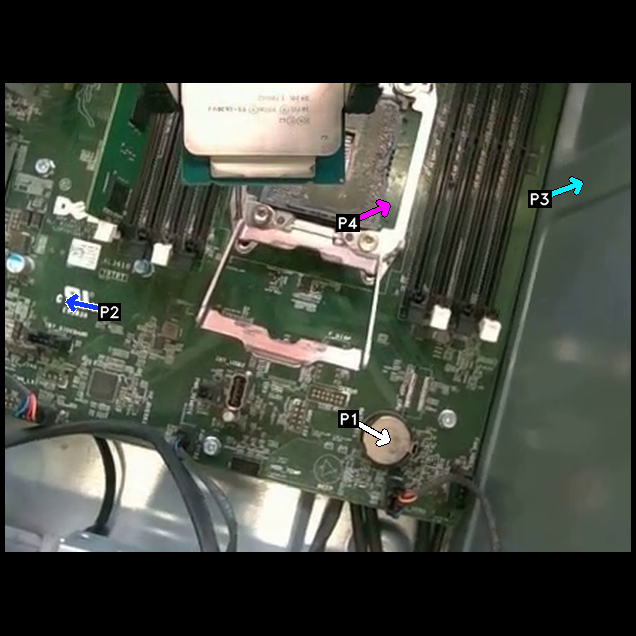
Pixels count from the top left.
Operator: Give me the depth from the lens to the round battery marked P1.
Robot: About 0.236 m.
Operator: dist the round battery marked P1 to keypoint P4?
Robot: About 0.099 m.
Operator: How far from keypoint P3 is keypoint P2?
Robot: About 0.212 m.
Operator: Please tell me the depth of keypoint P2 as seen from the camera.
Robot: About 0.238 m.
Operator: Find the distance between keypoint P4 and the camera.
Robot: About 0.242 m.
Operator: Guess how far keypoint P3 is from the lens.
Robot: About 0.216 m.
